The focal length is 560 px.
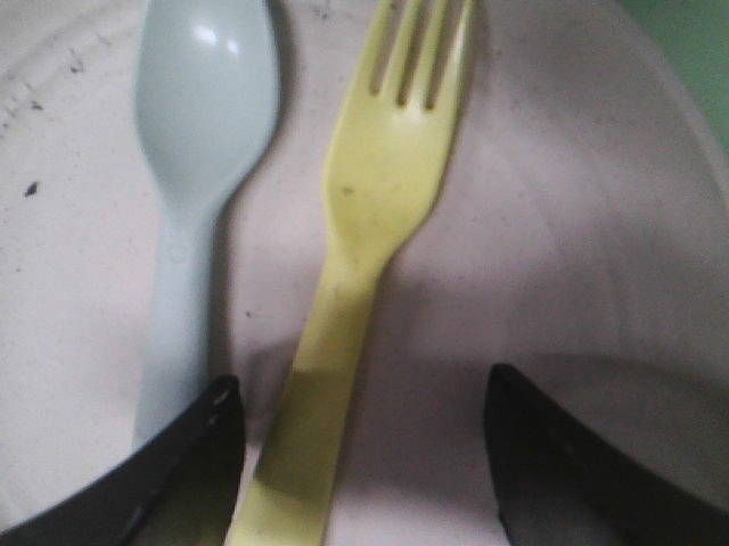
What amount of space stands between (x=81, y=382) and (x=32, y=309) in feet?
0.068

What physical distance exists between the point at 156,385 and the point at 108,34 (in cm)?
7.8

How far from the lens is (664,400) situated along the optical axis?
0.367ft

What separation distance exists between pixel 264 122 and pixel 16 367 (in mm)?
84

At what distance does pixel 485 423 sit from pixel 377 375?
0.026 meters

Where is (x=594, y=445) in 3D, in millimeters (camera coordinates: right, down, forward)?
(34, 27, 82)

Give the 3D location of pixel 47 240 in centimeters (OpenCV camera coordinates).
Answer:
(-7.3, -0.4, 13.2)

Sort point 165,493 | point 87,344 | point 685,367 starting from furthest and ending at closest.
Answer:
point 87,344 > point 685,367 > point 165,493

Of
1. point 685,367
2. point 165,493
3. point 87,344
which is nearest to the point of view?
point 165,493

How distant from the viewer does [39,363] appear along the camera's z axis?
13.4 cm

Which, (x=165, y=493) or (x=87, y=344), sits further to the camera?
(x=87, y=344)

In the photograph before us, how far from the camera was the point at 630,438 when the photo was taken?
0.116 meters

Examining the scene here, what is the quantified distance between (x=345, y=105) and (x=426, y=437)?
0.246 feet

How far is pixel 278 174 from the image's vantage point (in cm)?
12.4

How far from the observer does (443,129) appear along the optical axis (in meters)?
0.115

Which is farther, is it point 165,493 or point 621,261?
point 621,261

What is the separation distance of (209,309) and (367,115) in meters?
0.055

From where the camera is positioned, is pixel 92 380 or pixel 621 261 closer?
pixel 621 261

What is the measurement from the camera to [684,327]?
0.108 meters

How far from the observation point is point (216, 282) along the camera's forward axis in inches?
4.97

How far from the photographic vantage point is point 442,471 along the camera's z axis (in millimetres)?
127

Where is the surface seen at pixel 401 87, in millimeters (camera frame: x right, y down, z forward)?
(8, -36, 116)

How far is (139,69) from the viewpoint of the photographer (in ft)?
0.390
